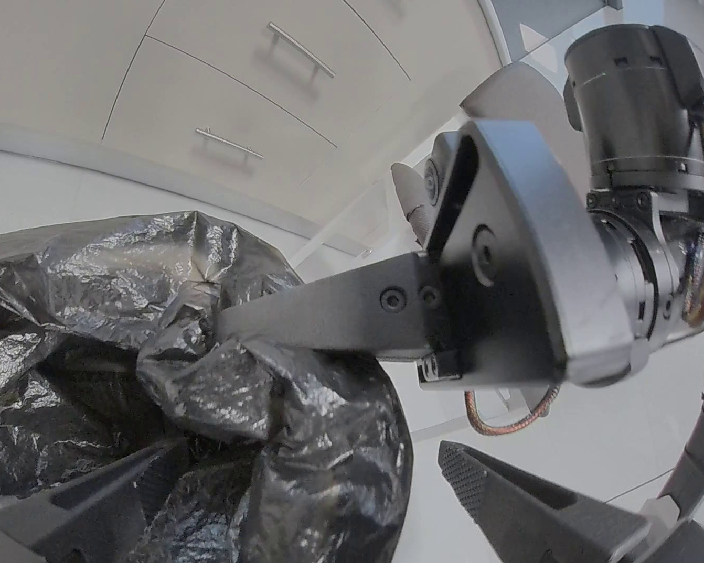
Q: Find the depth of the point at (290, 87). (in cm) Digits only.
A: 44.2
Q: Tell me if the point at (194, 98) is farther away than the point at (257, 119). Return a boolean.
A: False
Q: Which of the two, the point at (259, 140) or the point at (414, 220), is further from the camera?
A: point at (259, 140)
